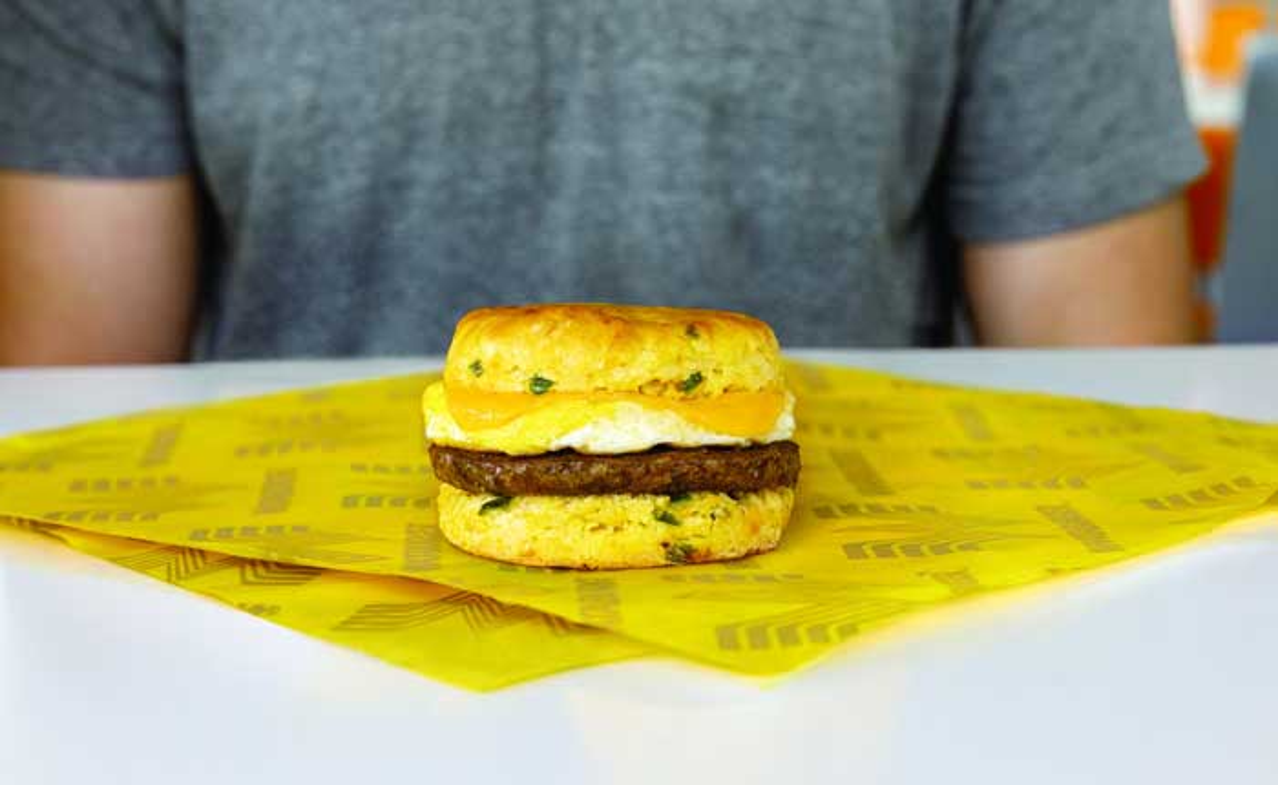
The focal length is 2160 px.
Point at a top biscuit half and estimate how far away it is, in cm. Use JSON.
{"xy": [612, 351], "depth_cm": 56.7}
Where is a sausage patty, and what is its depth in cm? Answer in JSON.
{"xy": [621, 471], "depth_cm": 56.8}
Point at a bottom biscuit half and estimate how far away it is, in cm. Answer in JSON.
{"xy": [614, 528], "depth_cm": 56.5}
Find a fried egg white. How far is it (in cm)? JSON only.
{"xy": [586, 429], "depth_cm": 56.5}
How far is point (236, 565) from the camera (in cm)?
56.3
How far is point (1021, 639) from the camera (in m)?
0.511
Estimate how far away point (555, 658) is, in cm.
49.5
